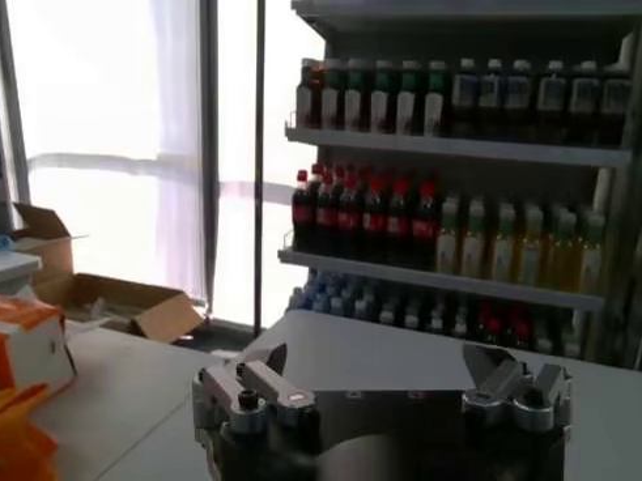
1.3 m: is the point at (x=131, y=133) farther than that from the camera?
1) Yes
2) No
1)
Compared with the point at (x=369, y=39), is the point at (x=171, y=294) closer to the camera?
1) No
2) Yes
1)
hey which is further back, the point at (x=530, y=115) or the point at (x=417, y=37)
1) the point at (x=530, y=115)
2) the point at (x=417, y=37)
2)
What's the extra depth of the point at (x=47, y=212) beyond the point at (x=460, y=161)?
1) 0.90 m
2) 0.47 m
1)
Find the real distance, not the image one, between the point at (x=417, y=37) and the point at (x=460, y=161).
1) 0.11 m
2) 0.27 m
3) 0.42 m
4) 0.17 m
3)
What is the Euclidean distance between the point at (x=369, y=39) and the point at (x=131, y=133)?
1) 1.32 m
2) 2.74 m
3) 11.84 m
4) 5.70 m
1)
